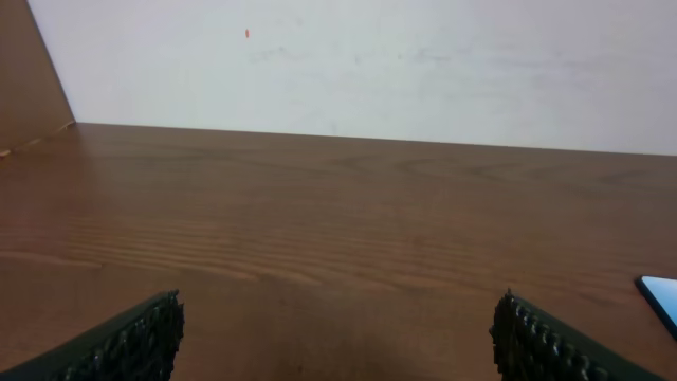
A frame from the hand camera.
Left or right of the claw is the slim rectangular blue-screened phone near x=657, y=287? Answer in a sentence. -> To bring the tool in line with the slim rectangular blue-screened phone near x=657, y=287, nudge it right.
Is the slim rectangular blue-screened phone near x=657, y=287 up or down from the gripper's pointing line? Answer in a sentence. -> In the tool frame, pointing straight at the slim rectangular blue-screened phone near x=657, y=287 requires the gripper to move down.
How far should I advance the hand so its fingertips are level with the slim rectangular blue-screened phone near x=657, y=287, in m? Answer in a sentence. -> The along-axis distance from the fingertips to the slim rectangular blue-screened phone near x=657, y=287 works out to 0.176 metres.
